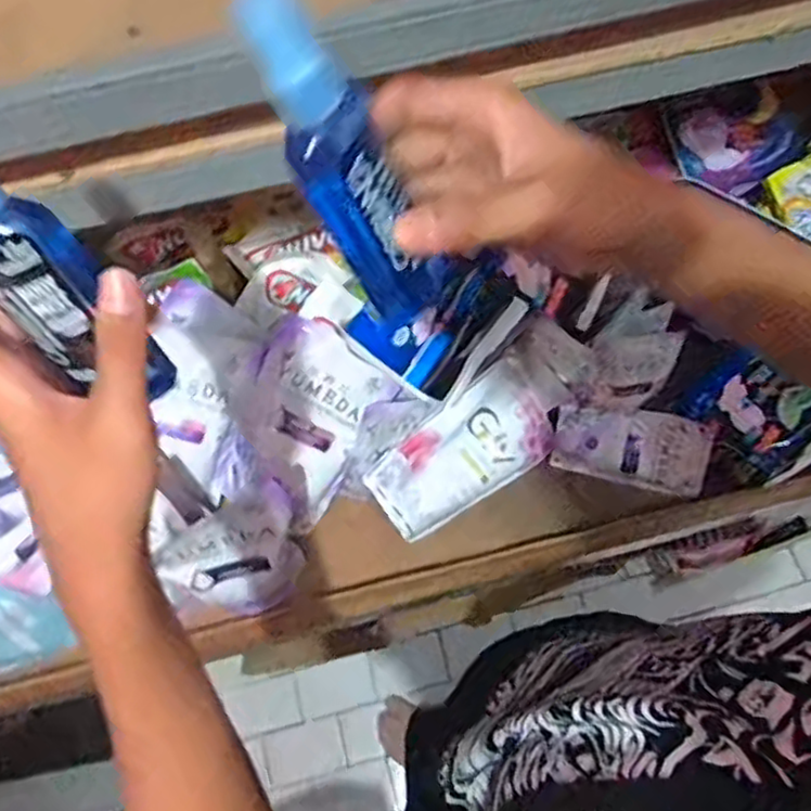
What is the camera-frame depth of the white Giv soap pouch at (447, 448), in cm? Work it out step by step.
Edges: (387, 517), (547, 395)
Actual size across the view ≈ 20.0 cm
Size in pixels = √((547 − 387)² + (517 − 395)²) = 201 px
Focal length ≈ 740 px
Depth = focal length × actual size ÷ size in pixels = 740 × 20.0 ÷ 201 = 73.6 cm
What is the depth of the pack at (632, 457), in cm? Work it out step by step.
Edges: (556, 425), (709, 462)
Actual size across the view ≈ 16.2 cm
Size in pixels = √((709 − 556)² + (462 − 425)²) = 157 px
Depth = focal length × actual size ÷ size in pixels = 740 × 16.2 ÷ 157 = 76.4 cm
